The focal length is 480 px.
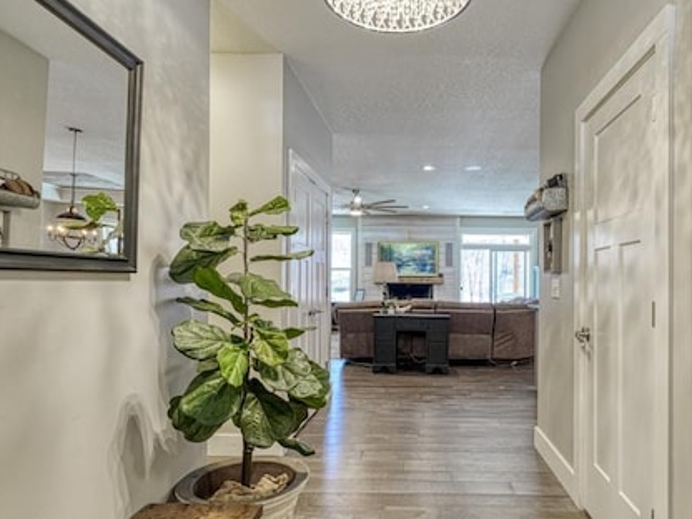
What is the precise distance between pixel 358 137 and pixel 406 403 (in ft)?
9.09

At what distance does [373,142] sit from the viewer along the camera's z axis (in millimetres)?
5313

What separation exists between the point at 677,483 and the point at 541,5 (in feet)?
7.74

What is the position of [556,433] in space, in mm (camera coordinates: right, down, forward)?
(1268, 1049, 2657)

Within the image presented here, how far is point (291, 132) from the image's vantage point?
355cm

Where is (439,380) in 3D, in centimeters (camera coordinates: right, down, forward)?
(111, 142, 541)

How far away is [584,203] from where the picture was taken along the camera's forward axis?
7.40 ft

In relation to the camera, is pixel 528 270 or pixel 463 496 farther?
pixel 528 270

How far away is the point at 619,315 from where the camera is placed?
1849 millimetres

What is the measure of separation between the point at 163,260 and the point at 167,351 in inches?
13.4

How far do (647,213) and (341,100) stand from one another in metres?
2.96

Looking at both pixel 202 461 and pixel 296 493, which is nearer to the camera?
pixel 296 493

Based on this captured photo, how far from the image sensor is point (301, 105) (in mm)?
3842

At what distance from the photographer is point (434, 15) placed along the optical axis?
1374 mm

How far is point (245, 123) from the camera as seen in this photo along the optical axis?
3354 mm

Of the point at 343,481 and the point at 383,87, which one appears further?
the point at 383,87

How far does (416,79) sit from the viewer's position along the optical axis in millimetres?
3539

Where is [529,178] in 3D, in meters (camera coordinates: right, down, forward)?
(2.67, -1.16, 6.64)

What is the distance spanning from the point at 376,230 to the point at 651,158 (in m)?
9.25

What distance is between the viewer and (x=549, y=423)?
110 inches

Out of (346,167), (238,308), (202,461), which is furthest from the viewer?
(346,167)

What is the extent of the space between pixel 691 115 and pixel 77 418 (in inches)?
77.6

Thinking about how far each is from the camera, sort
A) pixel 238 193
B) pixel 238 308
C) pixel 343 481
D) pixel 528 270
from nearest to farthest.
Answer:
pixel 238 308 → pixel 343 481 → pixel 238 193 → pixel 528 270
